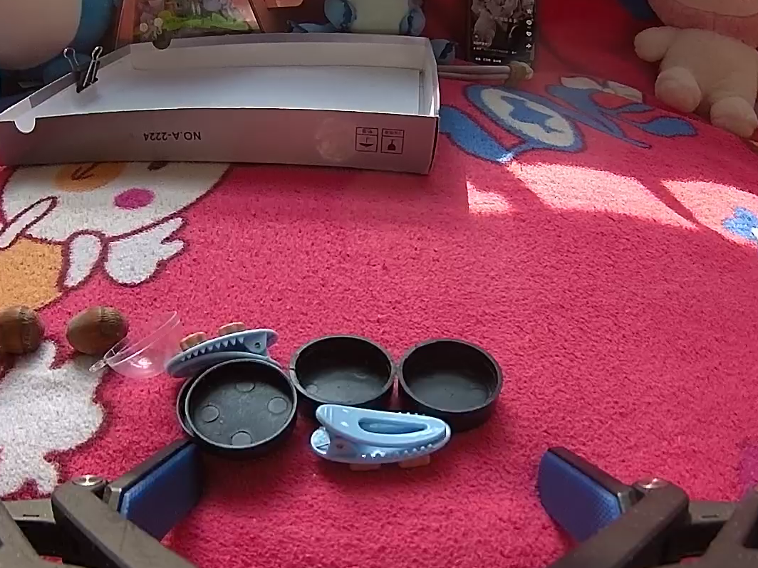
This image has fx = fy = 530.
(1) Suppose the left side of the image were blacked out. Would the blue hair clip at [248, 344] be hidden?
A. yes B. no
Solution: A
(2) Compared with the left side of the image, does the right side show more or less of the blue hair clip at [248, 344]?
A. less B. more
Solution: A
